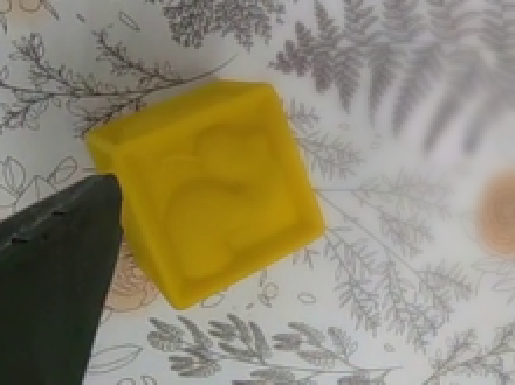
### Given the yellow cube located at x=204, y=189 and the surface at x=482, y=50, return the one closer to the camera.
The yellow cube located at x=204, y=189

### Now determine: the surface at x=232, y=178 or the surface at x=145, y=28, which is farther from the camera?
The surface at x=145, y=28

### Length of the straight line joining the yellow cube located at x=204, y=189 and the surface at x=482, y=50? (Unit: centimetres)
15.9 cm

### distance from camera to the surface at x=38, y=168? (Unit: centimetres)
25.4 cm

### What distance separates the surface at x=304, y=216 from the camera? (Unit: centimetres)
23.3 cm

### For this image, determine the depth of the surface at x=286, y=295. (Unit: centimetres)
29.5 cm

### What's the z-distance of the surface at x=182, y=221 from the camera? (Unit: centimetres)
22.1 cm

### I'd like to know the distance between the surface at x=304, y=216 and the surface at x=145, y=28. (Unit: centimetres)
9.0 cm

